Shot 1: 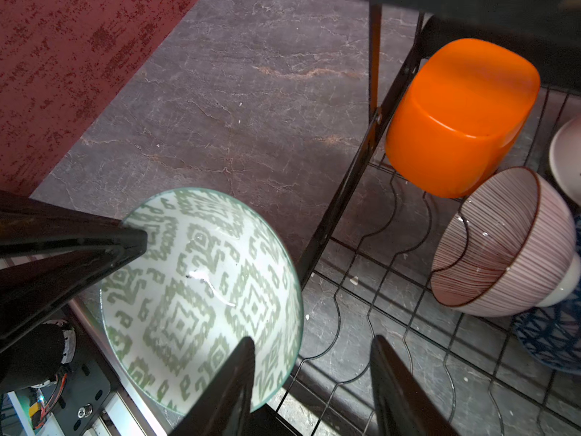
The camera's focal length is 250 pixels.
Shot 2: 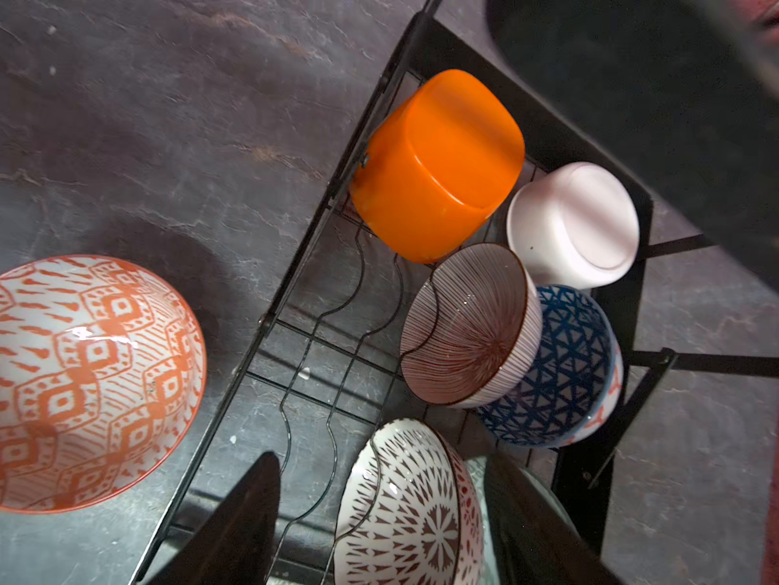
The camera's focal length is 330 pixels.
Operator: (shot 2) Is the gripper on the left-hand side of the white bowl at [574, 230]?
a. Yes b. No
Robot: a
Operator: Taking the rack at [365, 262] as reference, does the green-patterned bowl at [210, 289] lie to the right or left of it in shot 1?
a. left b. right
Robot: a
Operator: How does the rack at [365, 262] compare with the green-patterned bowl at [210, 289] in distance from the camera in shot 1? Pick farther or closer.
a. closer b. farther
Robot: b
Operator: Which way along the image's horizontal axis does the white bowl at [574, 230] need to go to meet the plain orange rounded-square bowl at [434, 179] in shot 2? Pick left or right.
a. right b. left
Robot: b
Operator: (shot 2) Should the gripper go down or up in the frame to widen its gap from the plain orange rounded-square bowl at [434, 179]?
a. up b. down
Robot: b
